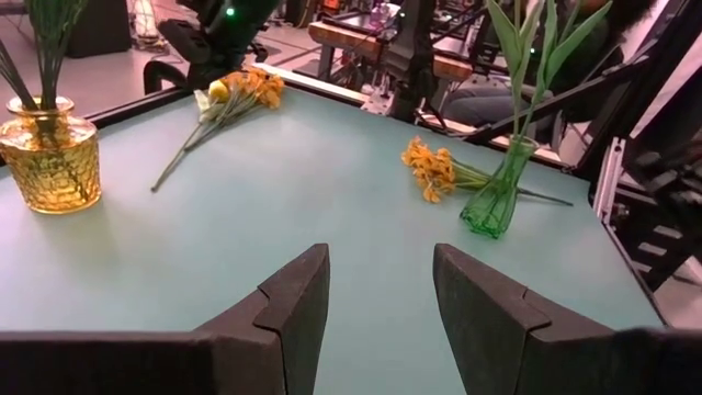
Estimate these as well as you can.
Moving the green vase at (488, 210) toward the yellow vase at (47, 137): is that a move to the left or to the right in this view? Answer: left
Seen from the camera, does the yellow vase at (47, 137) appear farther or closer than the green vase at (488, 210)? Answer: closer
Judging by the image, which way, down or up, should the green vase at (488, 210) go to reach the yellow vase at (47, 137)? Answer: up
